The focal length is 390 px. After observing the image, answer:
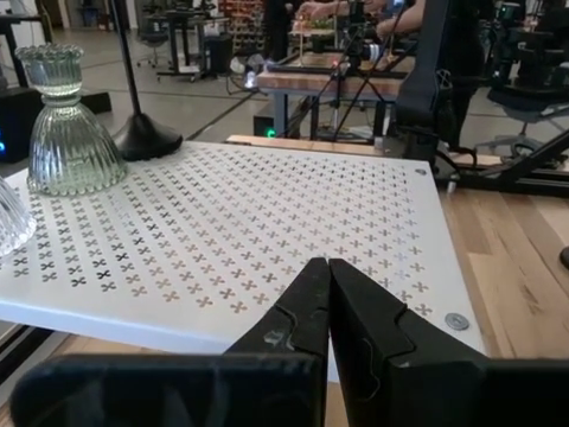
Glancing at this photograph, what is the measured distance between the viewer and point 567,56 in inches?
104.68

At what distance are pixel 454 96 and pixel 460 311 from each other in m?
0.592

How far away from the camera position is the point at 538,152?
60.4 cm

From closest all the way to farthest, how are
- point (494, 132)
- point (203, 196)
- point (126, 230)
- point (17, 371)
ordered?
point (126, 230) < point (203, 196) < point (17, 371) < point (494, 132)

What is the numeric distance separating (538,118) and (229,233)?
345.1 centimetres

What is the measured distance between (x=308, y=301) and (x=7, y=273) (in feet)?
0.587

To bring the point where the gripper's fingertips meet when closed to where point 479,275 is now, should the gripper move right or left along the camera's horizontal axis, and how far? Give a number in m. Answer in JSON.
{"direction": "right", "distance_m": 0.212}

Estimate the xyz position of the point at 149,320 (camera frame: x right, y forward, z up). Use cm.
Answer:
(-5.6, 16.0, -4.5)

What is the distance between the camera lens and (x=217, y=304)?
169 mm

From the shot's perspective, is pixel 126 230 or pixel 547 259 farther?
pixel 547 259

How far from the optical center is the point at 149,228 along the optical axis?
22.8cm

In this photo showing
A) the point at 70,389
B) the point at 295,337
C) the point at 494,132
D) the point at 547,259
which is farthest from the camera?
the point at 494,132

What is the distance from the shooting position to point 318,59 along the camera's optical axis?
2012 millimetres

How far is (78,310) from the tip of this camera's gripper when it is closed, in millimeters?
118

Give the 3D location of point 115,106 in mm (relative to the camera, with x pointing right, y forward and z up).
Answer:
(-1738, 3985, 1105)

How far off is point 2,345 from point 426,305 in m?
0.346

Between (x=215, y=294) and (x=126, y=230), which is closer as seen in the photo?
(x=215, y=294)

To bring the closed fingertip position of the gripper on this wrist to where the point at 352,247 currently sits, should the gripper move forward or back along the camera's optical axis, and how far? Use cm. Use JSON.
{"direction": "forward", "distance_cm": 10.3}

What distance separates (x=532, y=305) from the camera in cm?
39.0

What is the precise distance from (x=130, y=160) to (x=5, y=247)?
12.9cm

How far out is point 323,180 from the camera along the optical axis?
291 mm

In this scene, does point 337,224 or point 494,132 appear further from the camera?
point 494,132

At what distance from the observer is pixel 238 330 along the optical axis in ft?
0.512

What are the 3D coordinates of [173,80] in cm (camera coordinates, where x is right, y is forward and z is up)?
(-146.4, 511.4, 176.4)

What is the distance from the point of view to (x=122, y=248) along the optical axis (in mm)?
208

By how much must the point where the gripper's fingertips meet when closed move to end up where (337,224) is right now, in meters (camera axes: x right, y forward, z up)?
(0.020, 0.124, 0.013)
